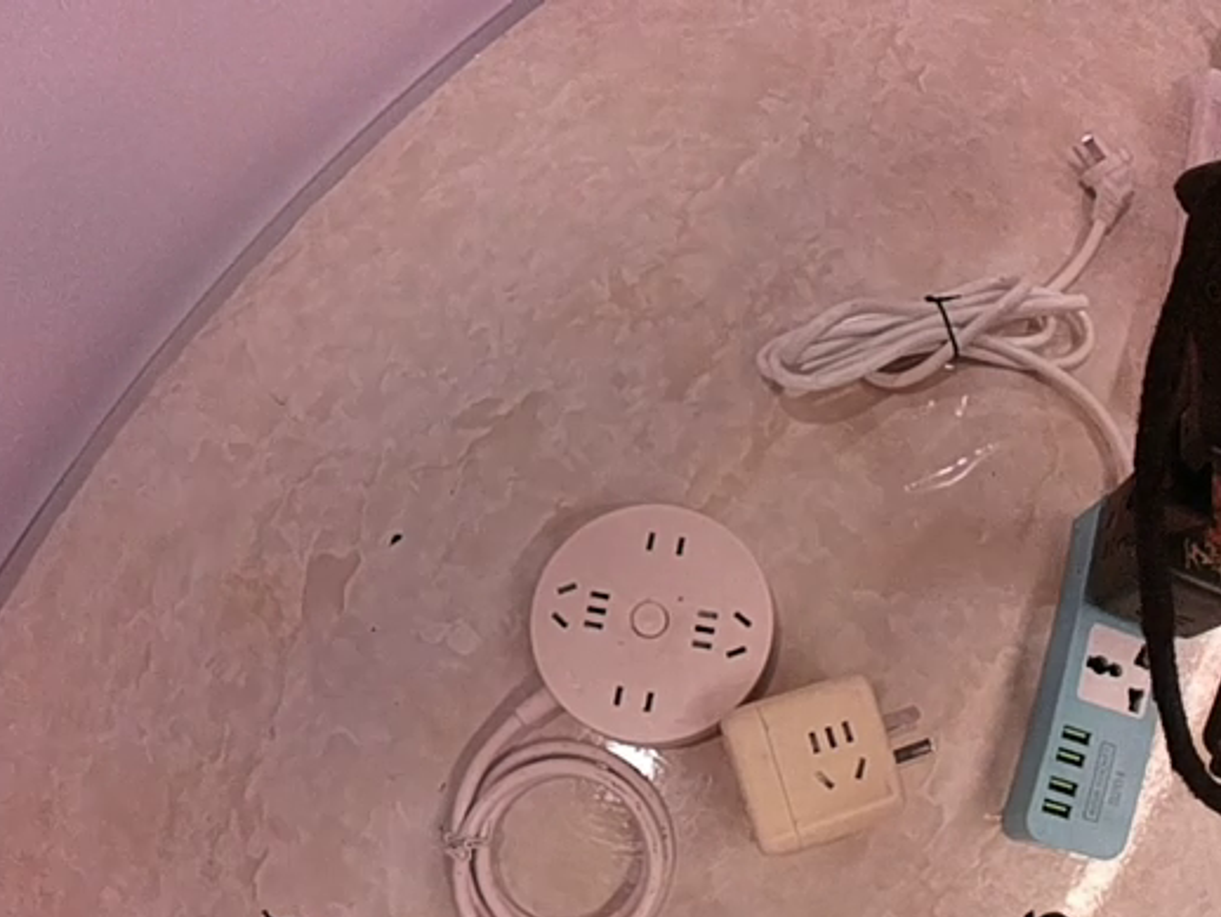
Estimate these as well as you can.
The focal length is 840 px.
[INFO] Distance (the teal power strip located at (1073, 802), the beige cube adapter located at (812, 753)): 117 mm
[INFO] the beige cube adapter located at (812, 753) width: 56 mm
